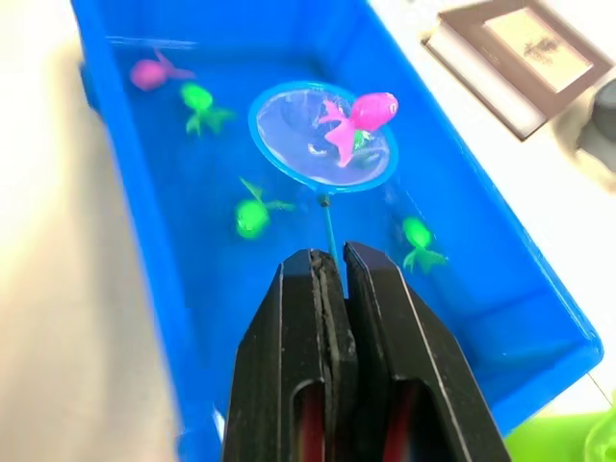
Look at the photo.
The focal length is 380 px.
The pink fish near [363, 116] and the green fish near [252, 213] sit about 7.8 cm from each other.
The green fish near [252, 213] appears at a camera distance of 21.0 cm.
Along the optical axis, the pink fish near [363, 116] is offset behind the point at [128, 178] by 3.9 cm.
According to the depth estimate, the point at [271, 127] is 18.3 cm from the camera.
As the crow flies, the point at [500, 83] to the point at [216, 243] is 33.5 cm.
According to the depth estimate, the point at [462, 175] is 22.6 cm from the camera.
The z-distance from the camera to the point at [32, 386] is 15.6 cm.
